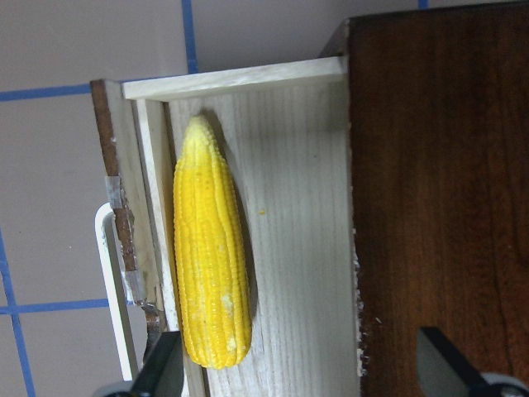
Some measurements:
From the fingertips, the distance to the corn at (x=212, y=279) comes to 11.7 cm.
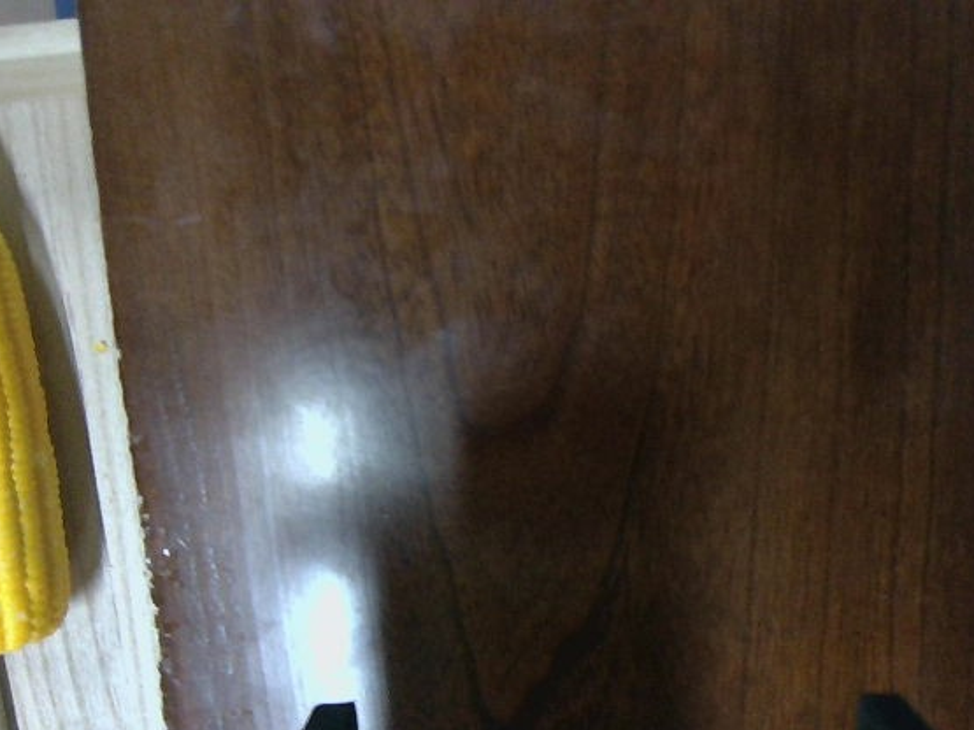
From the fingertips, the distance to the corn at (x=20, y=562) comes to 23.5 cm.
